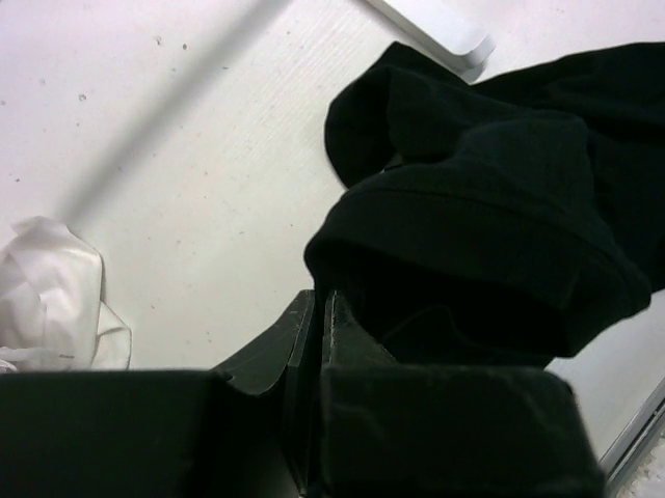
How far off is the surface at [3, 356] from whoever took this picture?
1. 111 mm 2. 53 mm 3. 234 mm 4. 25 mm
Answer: 3
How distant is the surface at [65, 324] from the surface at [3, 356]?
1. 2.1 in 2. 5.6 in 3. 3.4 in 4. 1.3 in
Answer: 3
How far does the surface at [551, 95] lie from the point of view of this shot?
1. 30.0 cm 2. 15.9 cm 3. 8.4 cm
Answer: 1
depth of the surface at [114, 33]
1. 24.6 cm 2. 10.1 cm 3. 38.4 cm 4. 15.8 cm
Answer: 3
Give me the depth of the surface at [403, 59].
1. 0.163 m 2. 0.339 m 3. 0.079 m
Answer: 2
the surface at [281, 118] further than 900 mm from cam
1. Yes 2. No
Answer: 2
